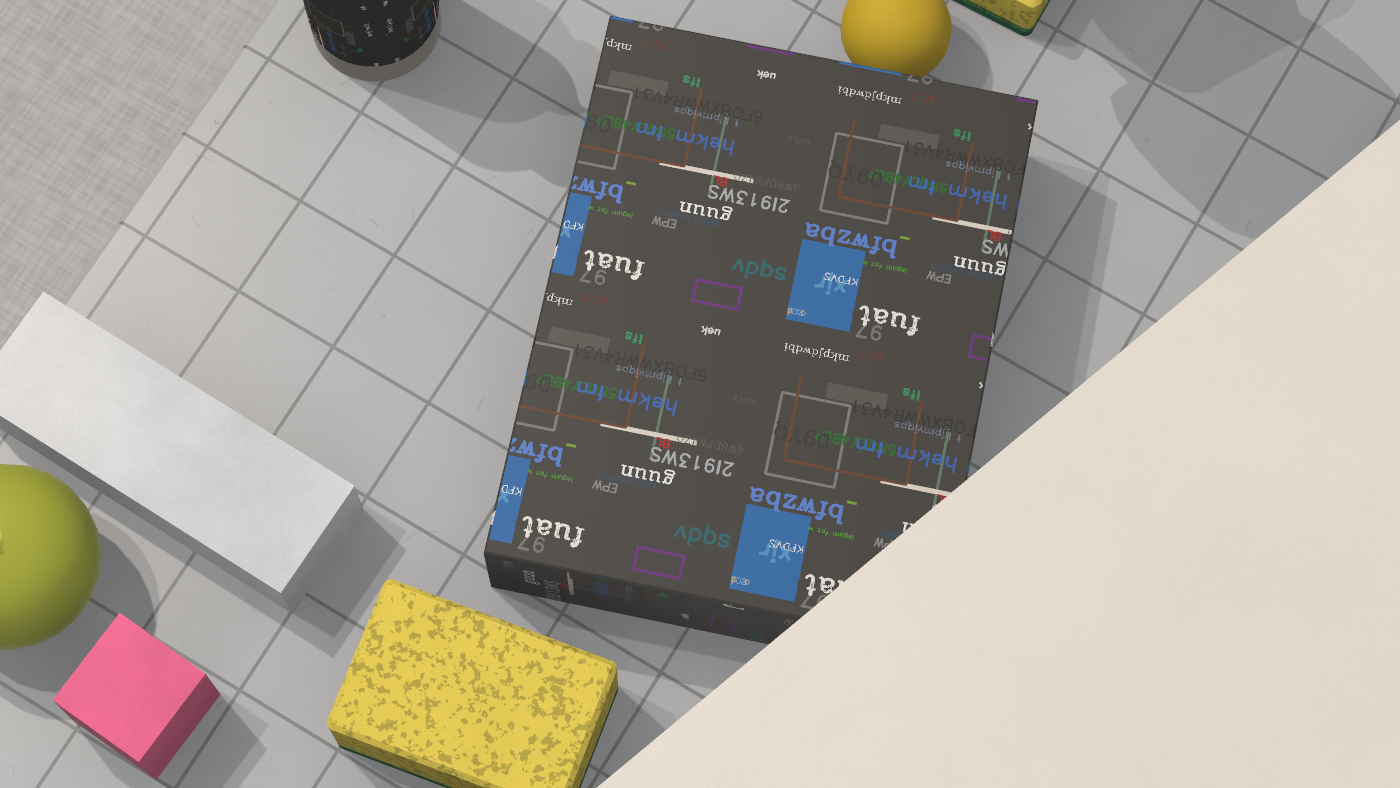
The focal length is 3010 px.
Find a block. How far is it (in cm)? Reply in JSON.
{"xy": [171, 453], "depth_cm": 109.8}
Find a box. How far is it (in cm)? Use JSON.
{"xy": [755, 329], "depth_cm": 109.3}
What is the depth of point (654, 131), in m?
1.11
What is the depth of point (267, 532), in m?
1.09
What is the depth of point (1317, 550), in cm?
49.6
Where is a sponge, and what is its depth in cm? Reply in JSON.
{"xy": [470, 697], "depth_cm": 106.6}
